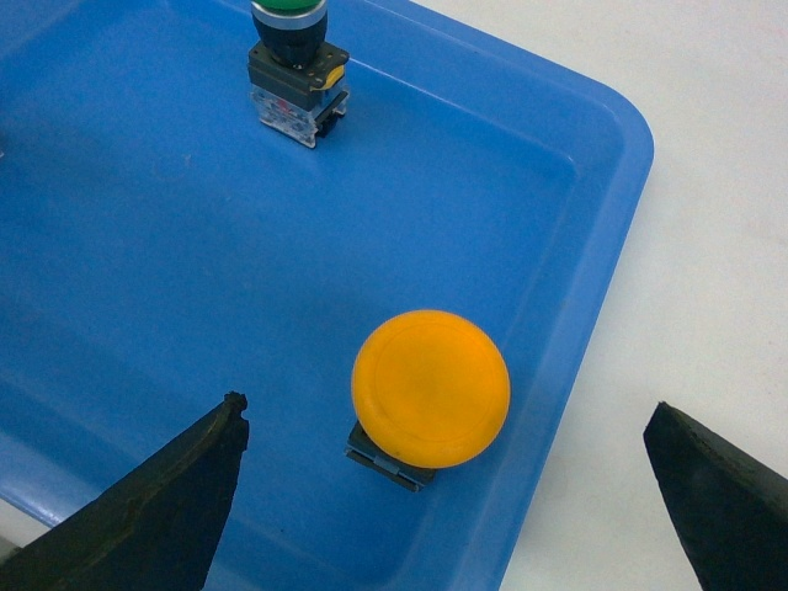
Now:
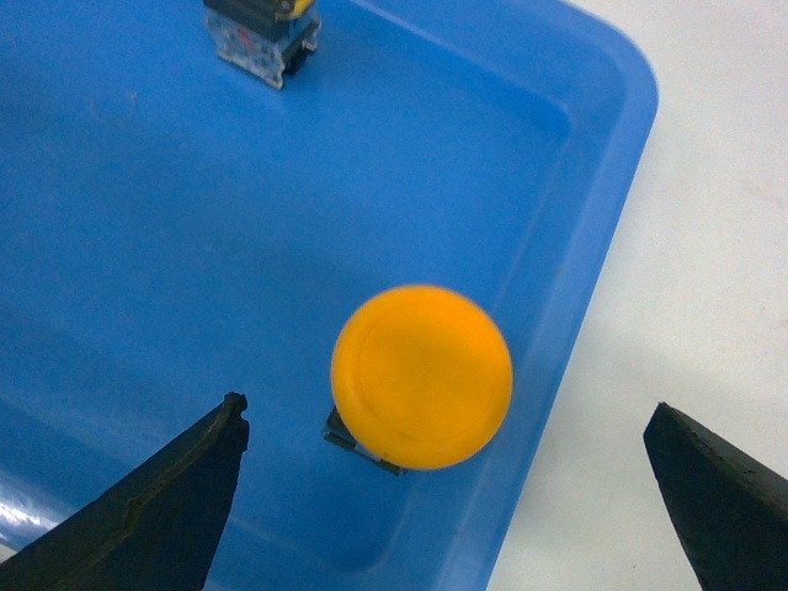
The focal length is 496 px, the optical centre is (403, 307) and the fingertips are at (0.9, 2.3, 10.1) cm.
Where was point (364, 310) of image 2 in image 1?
[380, 330]
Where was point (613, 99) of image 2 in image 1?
[612, 149]
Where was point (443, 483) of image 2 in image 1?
[455, 501]
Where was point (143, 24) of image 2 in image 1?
[200, 96]
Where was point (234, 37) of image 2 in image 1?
[274, 107]
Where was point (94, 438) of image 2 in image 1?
[142, 453]
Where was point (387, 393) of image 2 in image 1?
[399, 399]
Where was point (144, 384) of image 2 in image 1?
[187, 407]
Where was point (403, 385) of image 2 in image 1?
[412, 393]
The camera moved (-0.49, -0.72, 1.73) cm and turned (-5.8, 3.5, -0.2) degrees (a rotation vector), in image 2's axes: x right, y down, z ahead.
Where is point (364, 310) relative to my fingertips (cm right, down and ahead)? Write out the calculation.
In image 1: (380, 330)
Lens distortion: small
Without the rotation = (380, 330) rotated by (5.8, -3.5, 0.2) degrees = (349, 280)
Shift in y = 280 - 310 = -30 px
Pixels from centre = 280 - 307 = -27 px
Depth = (focal length × move down - pixels from centre × move ahead) / shift = (496 × (-0.72) - (-27) × 1.73) / (-30) = (-357.12 - (-46.71)) / (-30) = -310.41 / (-30) = 10.3 cm
Right of the camera = (x - centre x) × depth / focal length = (364 - 403) × 10.3 / 496 = -0.8 cm
Down from the camera = (y - centre y) × depth / focal length = (310 - 307) × 10.3 / 496 = 0.1 cm
From the fingertips = (right, down, depth) - fingertips = (-0.8, 0.1, 10.3) - (0.9, 2.3, 10.1) = (-1.7, -2.2, 0.2) cm
Between the fingers? no
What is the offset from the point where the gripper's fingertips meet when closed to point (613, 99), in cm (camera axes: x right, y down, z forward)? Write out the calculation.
In image 1: (612, 149)
Lens distortion: small
Without the rotation = (612, 149) rotated by (5.8, -3.5, 0.2) degrees = (585, 97)
Shift in x = 585 - 613 = -28 px
Pixels from centre = 585 - 403 = 182 px
Depth = (focal length × move right - pixels from centre × move ahead) / shift = (496 × (-0.49) - 182 × 1.73) / (-28) = (-243.04 - 314.86) / (-28) = -557.9 / (-28) = 19.9 cm
Right of the camera ≈ 8.5 cm
Down from the camera ≈ -8.5 cm
From the fingertips = (right, down, depth) - fingertips = (8.5, -8.5, 19.9) - (0.9, 2.3, 10.1) = (7.6, -10.8, 9.8) cm
Between the fingers? no
